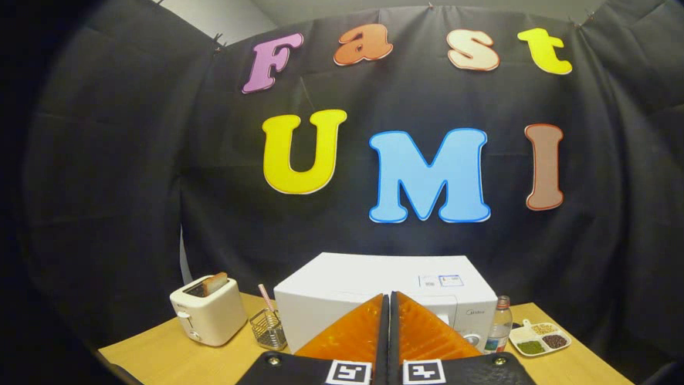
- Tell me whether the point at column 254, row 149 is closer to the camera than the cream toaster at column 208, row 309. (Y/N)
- N
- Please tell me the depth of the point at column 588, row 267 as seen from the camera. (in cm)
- about 47.7 cm
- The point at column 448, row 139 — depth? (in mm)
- about 654 mm
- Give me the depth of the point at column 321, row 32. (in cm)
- about 87.9 cm
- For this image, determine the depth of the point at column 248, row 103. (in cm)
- about 91.8 cm
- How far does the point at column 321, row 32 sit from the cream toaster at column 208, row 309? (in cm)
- about 117.9 cm
